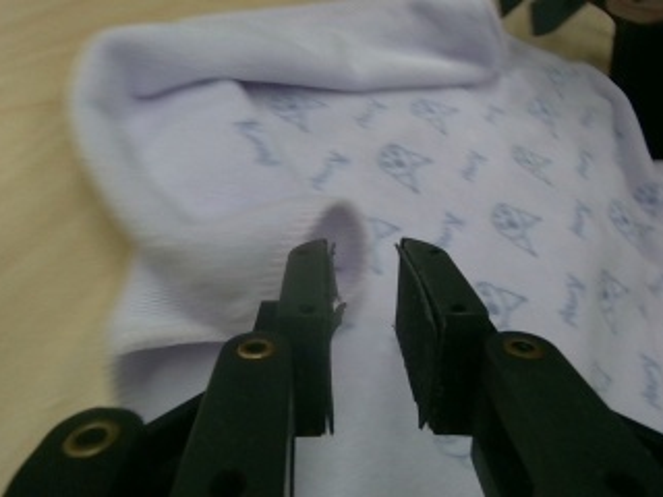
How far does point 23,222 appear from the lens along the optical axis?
0.159 metres

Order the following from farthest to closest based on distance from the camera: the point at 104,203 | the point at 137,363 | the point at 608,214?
1. the point at 608,214
2. the point at 104,203
3. the point at 137,363

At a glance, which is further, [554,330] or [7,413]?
[554,330]

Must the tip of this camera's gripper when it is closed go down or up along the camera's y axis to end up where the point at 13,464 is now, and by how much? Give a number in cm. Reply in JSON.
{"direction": "down", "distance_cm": 5.2}

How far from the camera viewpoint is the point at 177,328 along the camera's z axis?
0.113 meters

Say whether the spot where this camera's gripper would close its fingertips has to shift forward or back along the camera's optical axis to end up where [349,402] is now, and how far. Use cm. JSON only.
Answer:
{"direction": "forward", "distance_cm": 4.0}

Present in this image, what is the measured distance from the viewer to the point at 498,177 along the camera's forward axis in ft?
0.773

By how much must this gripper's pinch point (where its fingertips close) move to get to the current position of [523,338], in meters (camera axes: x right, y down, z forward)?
(0.023, 0.007, -0.042)

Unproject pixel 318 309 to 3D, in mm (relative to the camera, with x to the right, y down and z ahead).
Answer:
(-2, 11, 79)

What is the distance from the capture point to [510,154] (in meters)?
0.250

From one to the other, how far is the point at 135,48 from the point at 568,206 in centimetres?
22.3

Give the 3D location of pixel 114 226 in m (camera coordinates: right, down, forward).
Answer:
(-0.082, -0.008, 0.169)

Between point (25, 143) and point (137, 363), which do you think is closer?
point (137, 363)

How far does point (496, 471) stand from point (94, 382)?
12.2cm

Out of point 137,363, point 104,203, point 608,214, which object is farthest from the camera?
point 608,214

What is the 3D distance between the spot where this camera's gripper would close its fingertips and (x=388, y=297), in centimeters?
6.7

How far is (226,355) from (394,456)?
0.103 m

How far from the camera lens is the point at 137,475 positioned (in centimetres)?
5.5

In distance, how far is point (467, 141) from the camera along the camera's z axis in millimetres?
246

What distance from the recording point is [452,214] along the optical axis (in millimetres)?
214

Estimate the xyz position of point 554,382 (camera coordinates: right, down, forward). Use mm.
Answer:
(31, 18, 62)

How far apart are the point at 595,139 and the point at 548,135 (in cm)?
3.7

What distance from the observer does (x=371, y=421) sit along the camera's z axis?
0.152 metres

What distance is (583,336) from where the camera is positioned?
0.644 ft

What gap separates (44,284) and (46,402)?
40 mm

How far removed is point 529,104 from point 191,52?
0.203m

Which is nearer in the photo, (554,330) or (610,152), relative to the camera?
(554,330)
